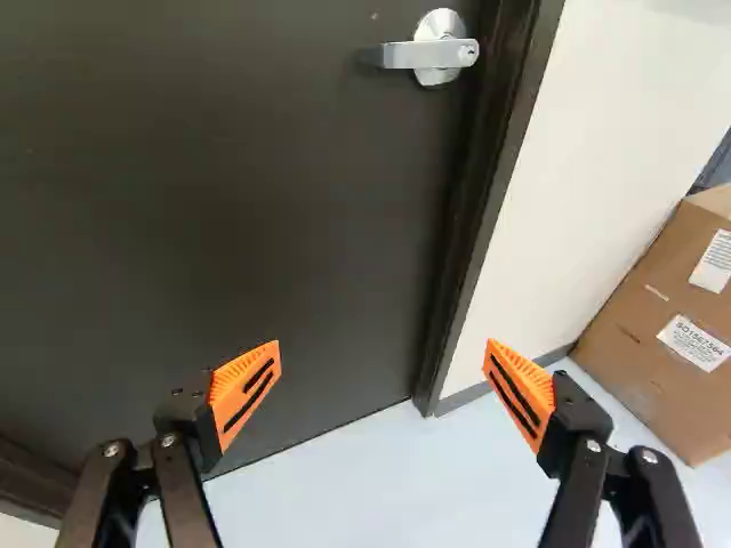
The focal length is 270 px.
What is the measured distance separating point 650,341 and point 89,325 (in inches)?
56.17

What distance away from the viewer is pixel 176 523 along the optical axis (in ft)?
0.25

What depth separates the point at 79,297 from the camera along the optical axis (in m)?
0.41

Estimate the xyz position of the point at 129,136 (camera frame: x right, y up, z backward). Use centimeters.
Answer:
(-29.1, 17.7, -31.3)

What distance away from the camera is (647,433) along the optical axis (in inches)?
35.90

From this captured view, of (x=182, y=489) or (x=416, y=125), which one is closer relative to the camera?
(x=182, y=489)

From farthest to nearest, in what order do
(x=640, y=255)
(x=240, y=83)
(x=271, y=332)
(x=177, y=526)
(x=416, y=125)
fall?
(x=640, y=255), (x=271, y=332), (x=416, y=125), (x=240, y=83), (x=177, y=526)

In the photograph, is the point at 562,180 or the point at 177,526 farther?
the point at 562,180

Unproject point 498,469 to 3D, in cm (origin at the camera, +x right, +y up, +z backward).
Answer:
(38.7, -58.0, -84.6)

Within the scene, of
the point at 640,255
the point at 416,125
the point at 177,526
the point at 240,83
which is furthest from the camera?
the point at 640,255

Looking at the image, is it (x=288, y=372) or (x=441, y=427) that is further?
(x=441, y=427)

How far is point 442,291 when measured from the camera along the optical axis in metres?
0.66

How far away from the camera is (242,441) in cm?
77.3

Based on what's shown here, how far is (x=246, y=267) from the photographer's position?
1.538 feet

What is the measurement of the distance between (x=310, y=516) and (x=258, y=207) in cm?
85.1

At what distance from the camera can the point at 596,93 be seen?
0.44 m

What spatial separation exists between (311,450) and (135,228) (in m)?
0.82

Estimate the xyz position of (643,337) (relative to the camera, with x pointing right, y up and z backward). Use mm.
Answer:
(879, -169, -873)

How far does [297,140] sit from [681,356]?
118.2 cm

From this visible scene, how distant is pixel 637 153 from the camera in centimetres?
57.5

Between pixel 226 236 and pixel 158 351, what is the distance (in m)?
0.28

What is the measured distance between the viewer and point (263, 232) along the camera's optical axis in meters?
0.44

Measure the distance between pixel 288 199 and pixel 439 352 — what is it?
1.854 ft
